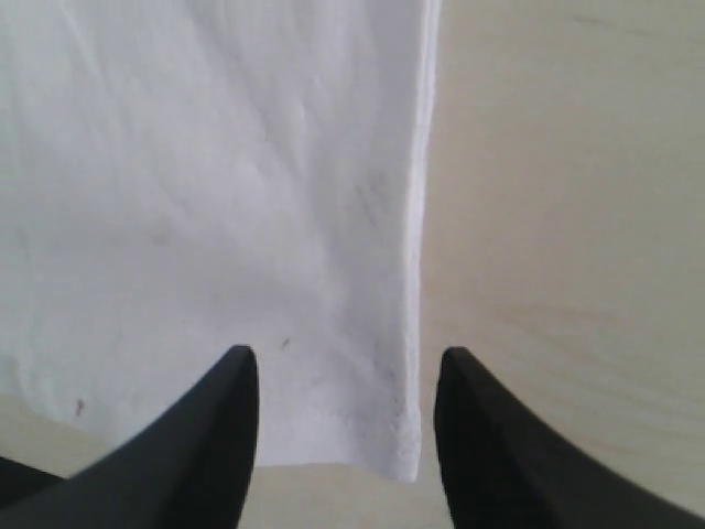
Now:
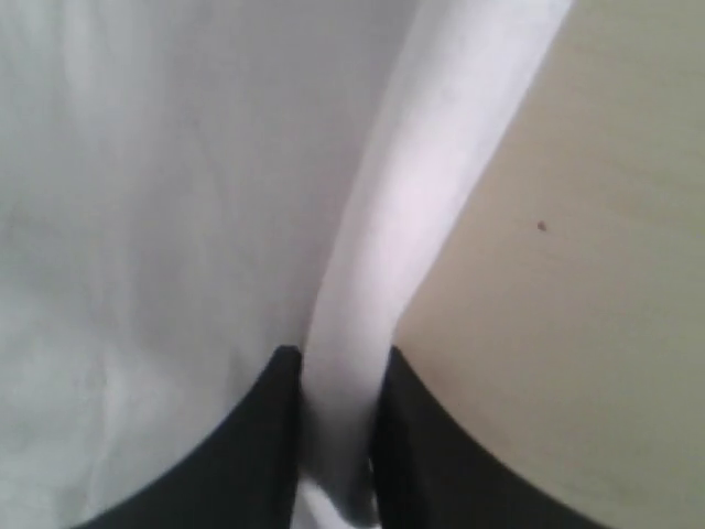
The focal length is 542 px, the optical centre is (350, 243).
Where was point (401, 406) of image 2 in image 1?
on the gripper
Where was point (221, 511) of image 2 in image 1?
on the gripper
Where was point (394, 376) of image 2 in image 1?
on the gripper
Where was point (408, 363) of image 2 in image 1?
on the gripper
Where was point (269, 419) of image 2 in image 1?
on the gripper
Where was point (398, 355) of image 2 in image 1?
on the gripper
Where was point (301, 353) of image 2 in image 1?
on the gripper
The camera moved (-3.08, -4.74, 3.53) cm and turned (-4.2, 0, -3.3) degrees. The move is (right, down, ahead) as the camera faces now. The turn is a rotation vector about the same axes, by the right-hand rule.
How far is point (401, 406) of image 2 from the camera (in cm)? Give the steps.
Same point in image 1: it moves with the camera, so can't triangulate
Estimated depth ~ 9.1 cm
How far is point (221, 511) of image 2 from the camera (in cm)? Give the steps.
Same point in image 1: it moves with the camera, so can't triangulate
Estimated depth ~ 6.1 cm
